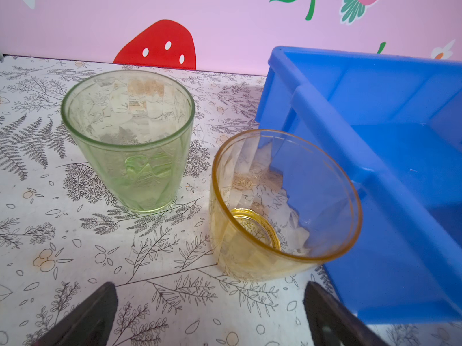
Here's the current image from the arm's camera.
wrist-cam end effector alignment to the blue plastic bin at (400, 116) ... Right by 319 millimetres / up by 34 millimetres.
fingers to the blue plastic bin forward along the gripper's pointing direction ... 272 millimetres.
